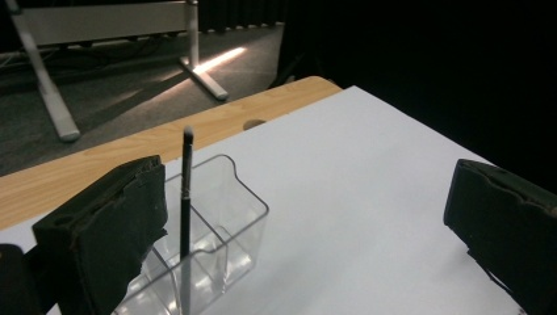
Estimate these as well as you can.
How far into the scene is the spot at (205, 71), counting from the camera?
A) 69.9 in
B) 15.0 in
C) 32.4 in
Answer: A) 69.9 in
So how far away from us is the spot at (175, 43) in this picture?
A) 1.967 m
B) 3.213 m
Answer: A) 1.967 m
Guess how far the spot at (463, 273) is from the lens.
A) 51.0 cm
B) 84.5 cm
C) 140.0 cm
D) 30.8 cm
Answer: D) 30.8 cm
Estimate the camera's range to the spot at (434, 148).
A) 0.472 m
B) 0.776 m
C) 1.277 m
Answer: A) 0.472 m
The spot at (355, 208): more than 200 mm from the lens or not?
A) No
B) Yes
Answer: B) Yes
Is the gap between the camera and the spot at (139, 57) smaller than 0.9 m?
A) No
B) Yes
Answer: A) No
